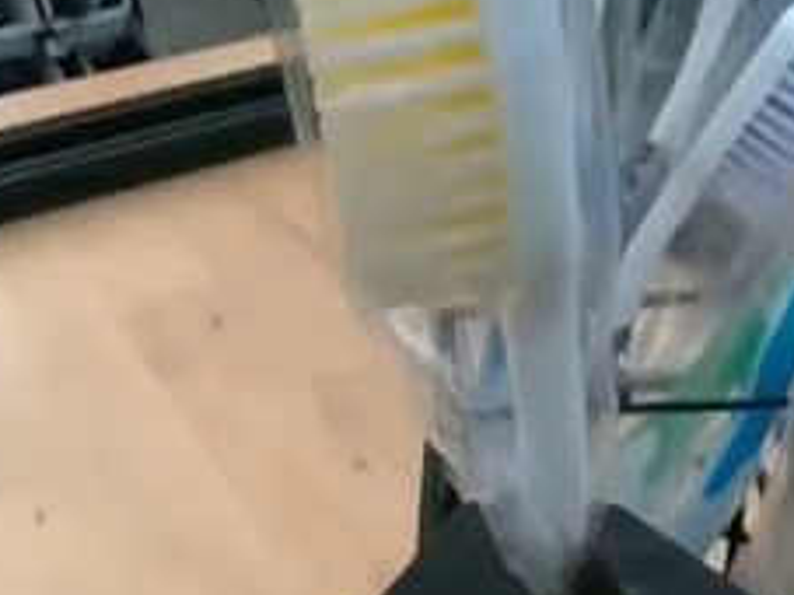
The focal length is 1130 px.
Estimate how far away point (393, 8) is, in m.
0.087
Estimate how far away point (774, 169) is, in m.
0.120
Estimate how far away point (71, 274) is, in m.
0.423
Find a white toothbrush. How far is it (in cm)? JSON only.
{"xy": [760, 138], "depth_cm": 11.9}
